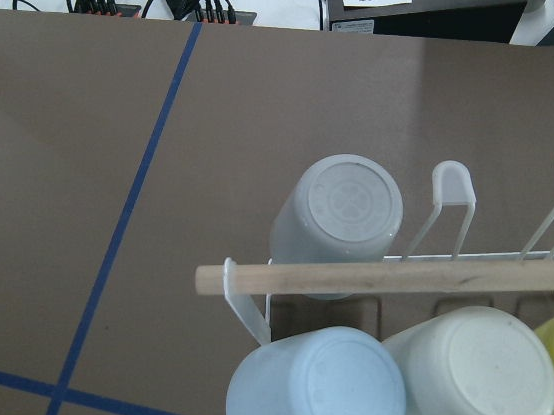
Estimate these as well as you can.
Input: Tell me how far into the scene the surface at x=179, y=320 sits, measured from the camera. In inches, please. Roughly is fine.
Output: 15 inches
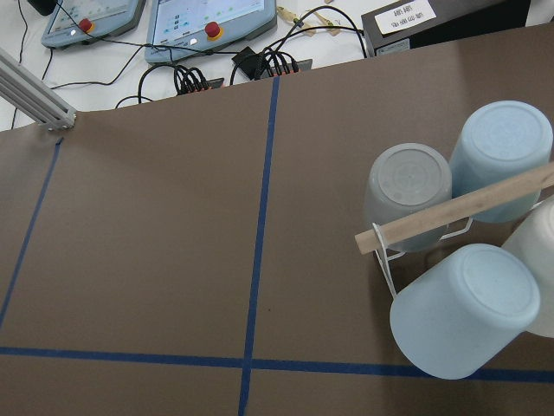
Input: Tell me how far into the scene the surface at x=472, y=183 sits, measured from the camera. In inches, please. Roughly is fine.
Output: 12 inches
